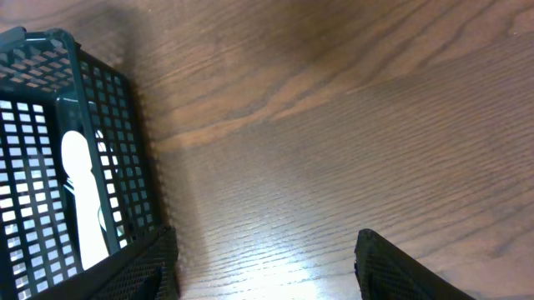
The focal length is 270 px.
Q1. How far does the TCP still need to travel forward to reach the level of the black basket @ (x=65, y=95), in cm? A rough figure will do.
A1. Around 23 cm to go.

Q2. To grab the black basket @ (x=65, y=95), do I steer left or right?
A2. Left!

